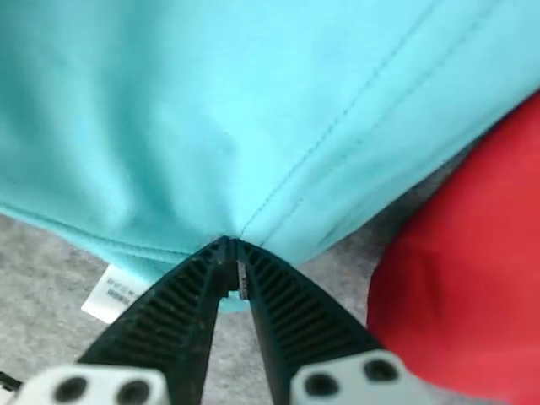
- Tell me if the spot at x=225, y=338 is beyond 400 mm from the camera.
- no
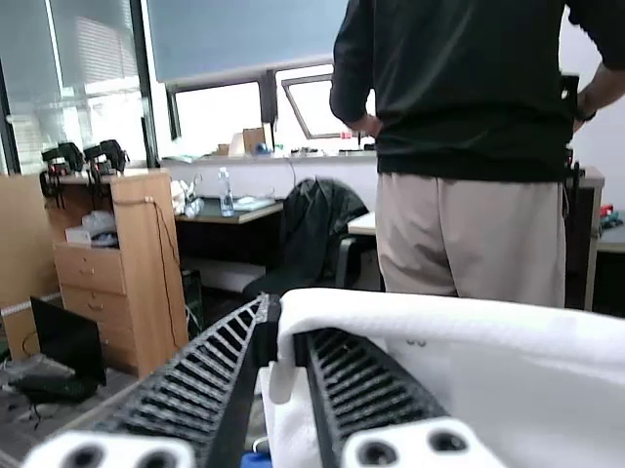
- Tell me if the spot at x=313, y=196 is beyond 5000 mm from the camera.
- no
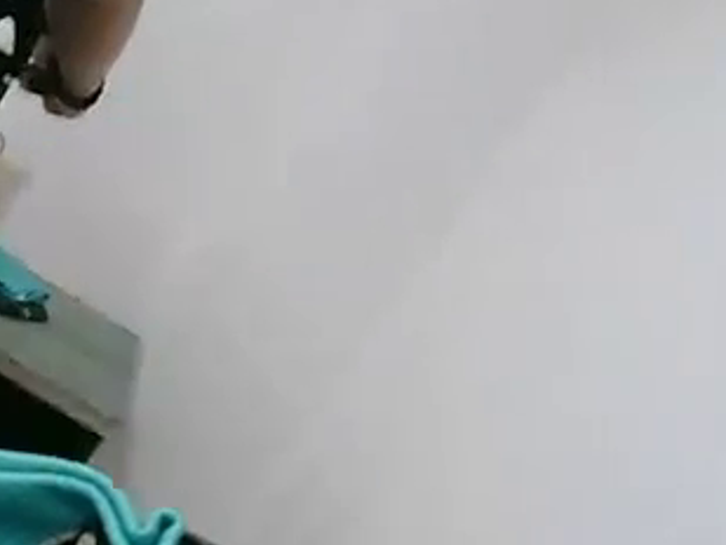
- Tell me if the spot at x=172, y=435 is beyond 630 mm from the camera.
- yes
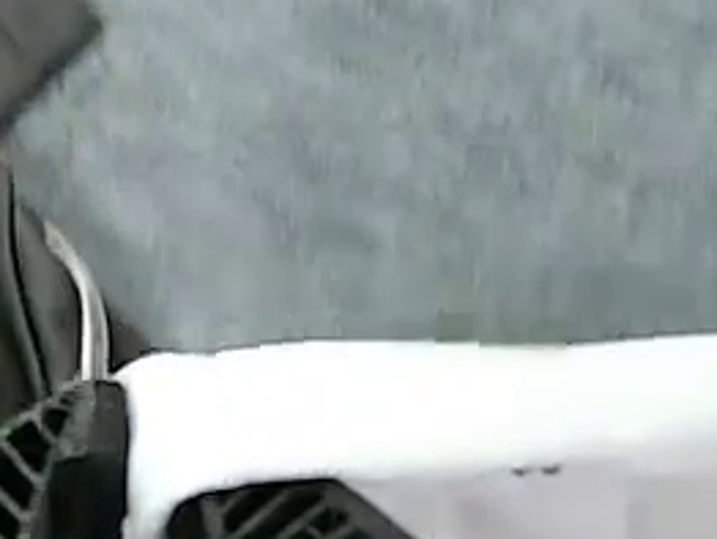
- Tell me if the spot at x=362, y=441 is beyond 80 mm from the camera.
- yes
